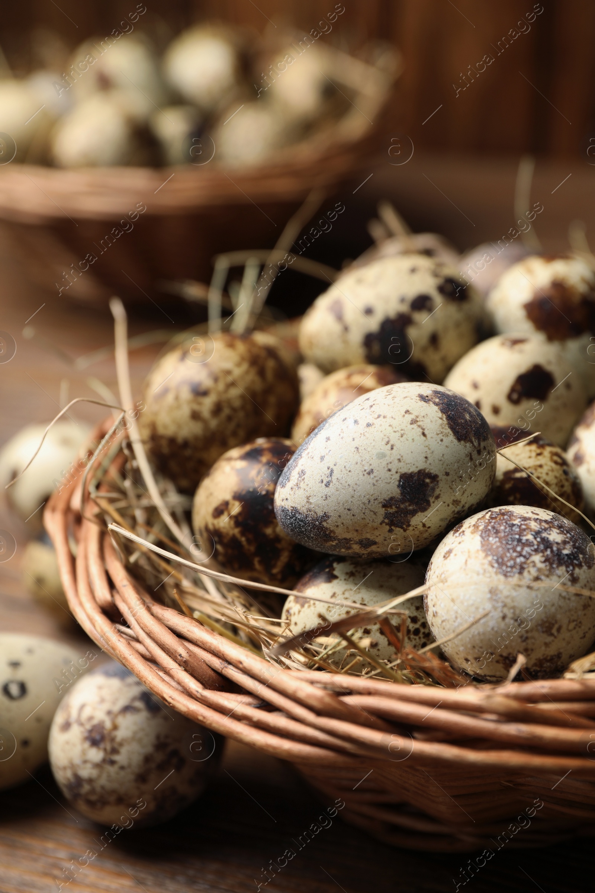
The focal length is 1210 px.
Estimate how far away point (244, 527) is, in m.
0.193
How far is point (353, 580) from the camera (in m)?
0.181
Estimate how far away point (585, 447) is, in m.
0.195
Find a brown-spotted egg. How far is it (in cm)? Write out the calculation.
Pixel: (387, 473)
Edges: (280, 521), (489, 427)
Apparent size = sqrt((489 - 280)^2 + (521 - 427)^2) = 229 px
Real size: about 3.3 cm
Depth = focal length * real size / apparent size = 1210 * 3.3 / 229 = 17.4 cm
